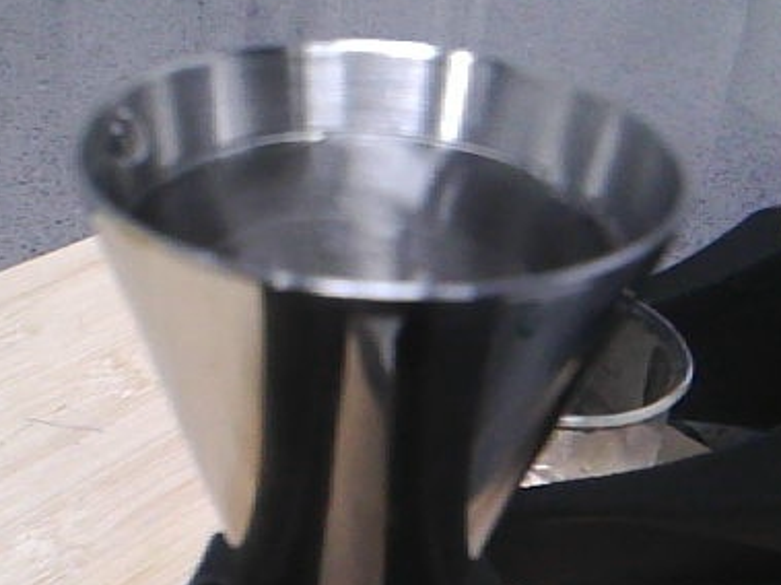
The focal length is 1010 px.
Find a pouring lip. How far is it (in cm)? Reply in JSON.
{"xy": [540, 285], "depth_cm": 6.4}
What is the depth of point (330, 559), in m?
0.082
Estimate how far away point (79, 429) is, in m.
0.267
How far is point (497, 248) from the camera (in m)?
0.093
